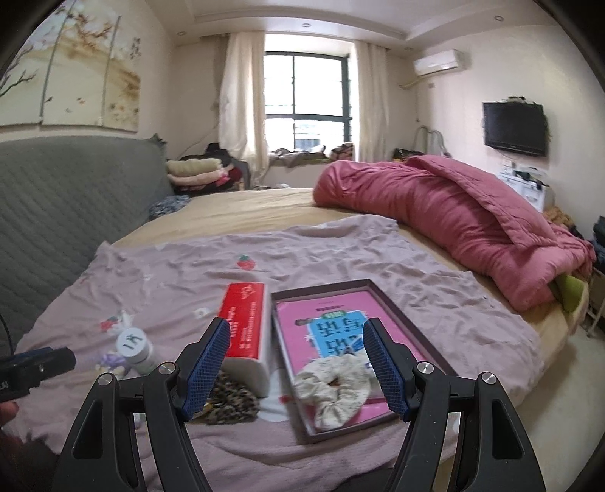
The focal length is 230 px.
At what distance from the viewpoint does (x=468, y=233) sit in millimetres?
564

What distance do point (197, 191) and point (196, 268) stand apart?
4.879 feet

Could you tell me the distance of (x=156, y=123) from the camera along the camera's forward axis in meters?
1.770

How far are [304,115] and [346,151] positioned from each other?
1.066 metres

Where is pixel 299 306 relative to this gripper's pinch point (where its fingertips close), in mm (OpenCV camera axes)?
(0, 59, 331)

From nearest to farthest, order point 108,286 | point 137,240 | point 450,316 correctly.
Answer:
1. point 450,316
2. point 108,286
3. point 137,240

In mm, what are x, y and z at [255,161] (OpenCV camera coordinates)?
(-522, -1193, 2639)

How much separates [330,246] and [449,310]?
0.426 meters

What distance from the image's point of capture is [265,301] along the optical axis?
36.5cm

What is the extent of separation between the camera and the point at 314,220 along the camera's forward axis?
1.054 meters

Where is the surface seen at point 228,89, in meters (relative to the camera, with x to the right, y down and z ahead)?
(-0.848, -2.060, 2.197)

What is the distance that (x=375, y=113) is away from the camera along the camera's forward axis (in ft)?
8.784

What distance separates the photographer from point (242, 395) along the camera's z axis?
24.5 centimetres

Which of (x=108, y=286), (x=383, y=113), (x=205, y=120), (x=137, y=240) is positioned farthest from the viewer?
(x=383, y=113)

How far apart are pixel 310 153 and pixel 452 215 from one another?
2631 mm

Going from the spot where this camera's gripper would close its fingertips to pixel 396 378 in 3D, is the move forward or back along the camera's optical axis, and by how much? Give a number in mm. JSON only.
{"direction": "back", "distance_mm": 59}

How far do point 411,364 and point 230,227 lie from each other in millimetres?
965

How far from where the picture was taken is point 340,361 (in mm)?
285

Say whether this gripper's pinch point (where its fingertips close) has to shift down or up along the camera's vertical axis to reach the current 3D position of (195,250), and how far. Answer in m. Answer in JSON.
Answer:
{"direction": "up", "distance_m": 0.063}

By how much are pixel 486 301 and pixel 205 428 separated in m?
0.592

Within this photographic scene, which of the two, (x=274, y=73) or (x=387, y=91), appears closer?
(x=387, y=91)

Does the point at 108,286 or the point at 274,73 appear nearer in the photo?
the point at 108,286

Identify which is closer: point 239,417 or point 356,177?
point 239,417

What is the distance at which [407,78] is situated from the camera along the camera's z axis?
2.495 metres

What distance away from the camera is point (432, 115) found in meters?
2.399

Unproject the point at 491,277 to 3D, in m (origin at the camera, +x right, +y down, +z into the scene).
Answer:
(0.532, 0.050, 0.479)

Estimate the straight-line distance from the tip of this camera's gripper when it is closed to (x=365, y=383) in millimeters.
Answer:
188
